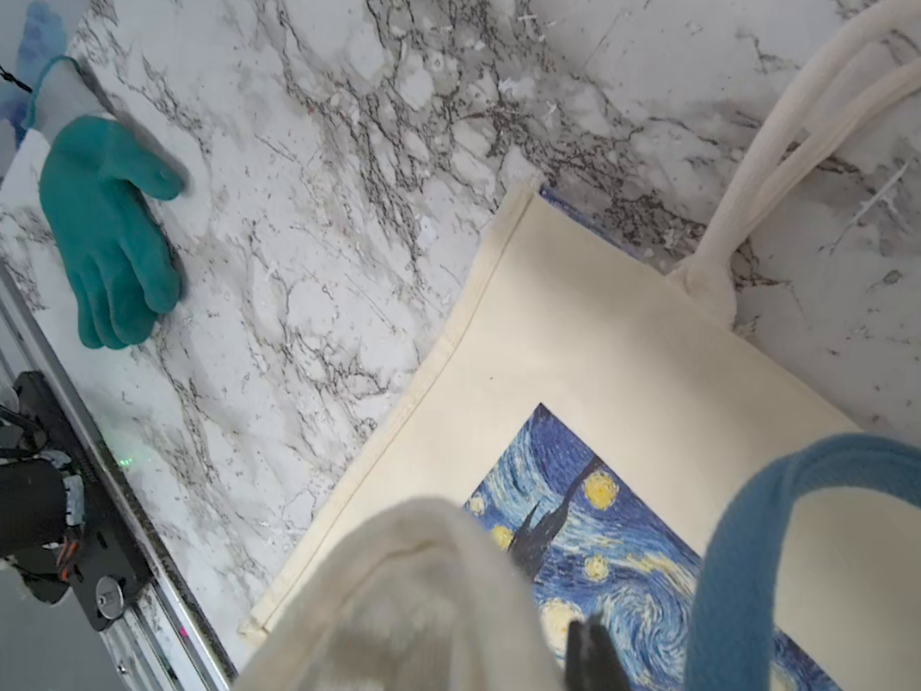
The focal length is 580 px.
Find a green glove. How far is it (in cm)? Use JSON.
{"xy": [117, 255], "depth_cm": 41.7}
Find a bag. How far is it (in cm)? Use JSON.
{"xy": [592, 416], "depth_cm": 29.2}
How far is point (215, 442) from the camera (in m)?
0.404
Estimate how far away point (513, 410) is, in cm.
30.8
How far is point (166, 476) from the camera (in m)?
0.424
